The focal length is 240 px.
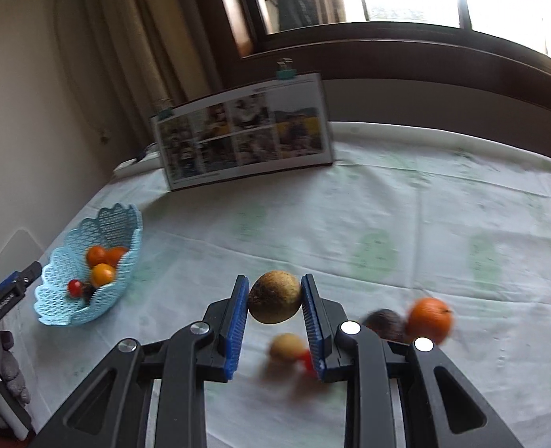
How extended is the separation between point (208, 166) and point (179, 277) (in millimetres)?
202

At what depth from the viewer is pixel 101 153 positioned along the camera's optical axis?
748 millimetres

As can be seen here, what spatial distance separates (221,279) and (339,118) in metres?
0.60

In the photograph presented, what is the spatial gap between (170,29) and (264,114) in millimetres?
595

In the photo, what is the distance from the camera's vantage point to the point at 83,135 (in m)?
0.66

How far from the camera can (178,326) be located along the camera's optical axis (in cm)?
21.1

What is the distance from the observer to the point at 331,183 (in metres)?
0.32

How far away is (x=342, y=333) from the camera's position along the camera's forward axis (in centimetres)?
7.4

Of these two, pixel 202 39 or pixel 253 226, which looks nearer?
pixel 253 226

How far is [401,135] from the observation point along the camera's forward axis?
352 millimetres

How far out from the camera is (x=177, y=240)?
0.31 metres

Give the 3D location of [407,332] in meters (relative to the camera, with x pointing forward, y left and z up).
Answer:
(0.141, -0.093, -0.077)

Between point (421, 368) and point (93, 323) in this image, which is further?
point (93, 323)

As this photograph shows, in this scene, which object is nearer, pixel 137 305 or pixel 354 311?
pixel 354 311

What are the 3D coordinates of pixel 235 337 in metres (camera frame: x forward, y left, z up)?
(0.078, 0.014, -0.039)

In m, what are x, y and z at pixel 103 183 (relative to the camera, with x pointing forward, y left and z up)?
(0.781, 0.685, 0.159)

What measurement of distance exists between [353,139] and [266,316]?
0.36m

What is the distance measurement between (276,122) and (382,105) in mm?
409

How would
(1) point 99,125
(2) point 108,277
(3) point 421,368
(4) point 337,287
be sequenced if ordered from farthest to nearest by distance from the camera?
(1) point 99,125, (2) point 108,277, (4) point 337,287, (3) point 421,368

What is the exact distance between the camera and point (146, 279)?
0.879ft

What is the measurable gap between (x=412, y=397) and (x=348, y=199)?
25.8 cm

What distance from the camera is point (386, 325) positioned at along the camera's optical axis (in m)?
0.15

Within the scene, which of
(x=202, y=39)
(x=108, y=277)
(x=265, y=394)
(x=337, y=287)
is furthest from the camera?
(x=202, y=39)
